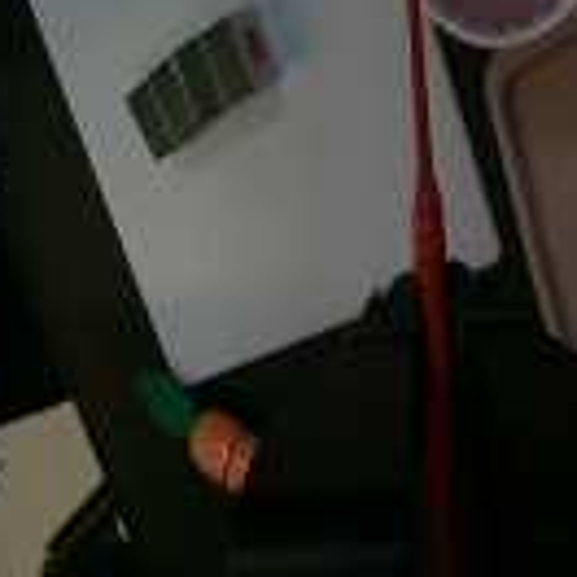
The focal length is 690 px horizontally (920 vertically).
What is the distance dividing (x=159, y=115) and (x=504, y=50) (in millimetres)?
226

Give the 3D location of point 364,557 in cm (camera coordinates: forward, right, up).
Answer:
(7.1, 0.8, -2.1)

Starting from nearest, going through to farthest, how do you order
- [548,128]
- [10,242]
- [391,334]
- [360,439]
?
1. [360,439]
2. [391,334]
3. [548,128]
4. [10,242]

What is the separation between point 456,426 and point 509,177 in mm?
327

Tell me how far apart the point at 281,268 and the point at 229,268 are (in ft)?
0.141

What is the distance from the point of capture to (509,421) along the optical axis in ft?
0.266

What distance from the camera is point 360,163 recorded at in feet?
1.475

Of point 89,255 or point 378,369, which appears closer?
point 378,369

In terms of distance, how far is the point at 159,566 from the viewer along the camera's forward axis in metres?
0.609

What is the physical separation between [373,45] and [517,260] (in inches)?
5.43

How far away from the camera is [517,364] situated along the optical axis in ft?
0.306

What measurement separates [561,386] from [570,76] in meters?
0.338

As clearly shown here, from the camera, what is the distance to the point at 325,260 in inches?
18.72

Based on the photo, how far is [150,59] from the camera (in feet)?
1.653

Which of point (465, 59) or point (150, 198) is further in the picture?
point (150, 198)

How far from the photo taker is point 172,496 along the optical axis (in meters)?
0.585

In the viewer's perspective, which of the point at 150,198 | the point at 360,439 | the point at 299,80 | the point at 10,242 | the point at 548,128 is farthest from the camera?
the point at 10,242

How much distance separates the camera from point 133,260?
551 mm

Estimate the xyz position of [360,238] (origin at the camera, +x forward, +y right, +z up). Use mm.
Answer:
(460, 49, 26)

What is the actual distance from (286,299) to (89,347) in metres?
0.184

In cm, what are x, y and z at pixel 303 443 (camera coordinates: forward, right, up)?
(8.4, 0.2, -1.4)

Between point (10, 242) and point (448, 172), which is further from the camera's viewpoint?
point (10, 242)

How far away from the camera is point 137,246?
1.791 feet
